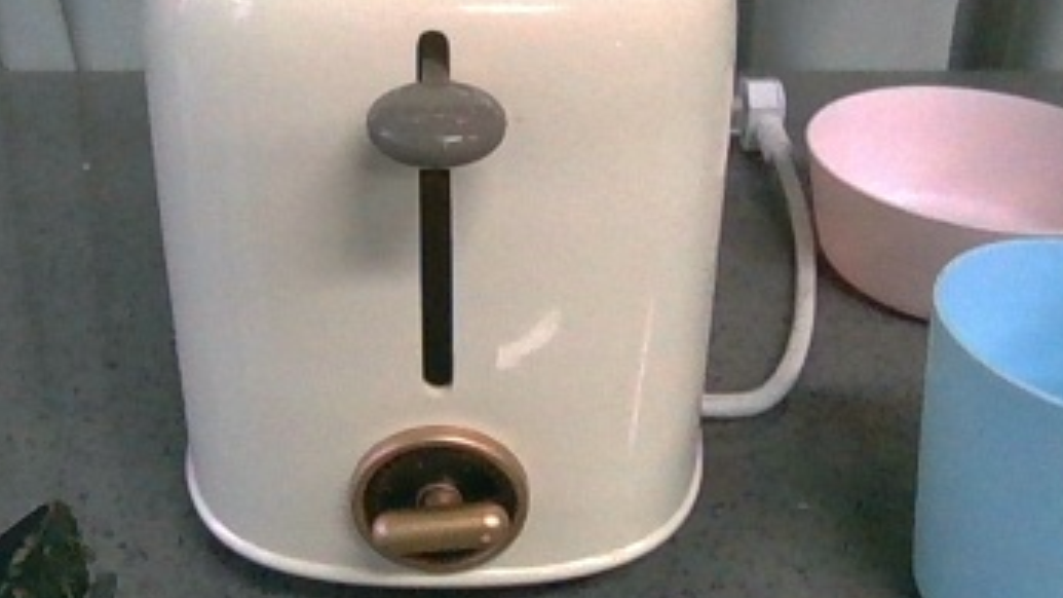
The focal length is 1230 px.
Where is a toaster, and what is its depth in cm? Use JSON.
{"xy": [439, 106], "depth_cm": 21.3}
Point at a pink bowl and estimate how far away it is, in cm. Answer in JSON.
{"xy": [932, 174], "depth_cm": 48.2}
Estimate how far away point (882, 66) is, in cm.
62.8
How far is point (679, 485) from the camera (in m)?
0.30
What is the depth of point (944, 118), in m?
0.48
